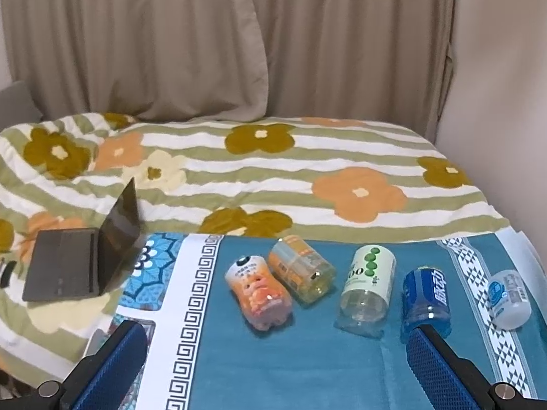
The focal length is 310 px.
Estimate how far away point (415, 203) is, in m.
0.879
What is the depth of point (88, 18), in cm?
94.3
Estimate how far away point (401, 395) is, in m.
0.306
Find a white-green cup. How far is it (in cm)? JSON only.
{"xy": [366, 288], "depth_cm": 35.0}
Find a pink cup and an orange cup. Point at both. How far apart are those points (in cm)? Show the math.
Pink cup: pixel (258, 297), depth ~ 34.7 cm
Orange cup: pixel (302, 269), depth ~ 38.4 cm
Gap in the image plane ~ 6.0 cm
Depth gap = 38.4 - 34.7 = 3.7 cm
Total distance = sqrt(gap in the image plane**2 + depth gap**2) = sqrt(6.0**2 + 3.7**2) = 7.0 cm
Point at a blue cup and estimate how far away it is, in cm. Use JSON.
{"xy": [426, 303], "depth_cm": 33.6}
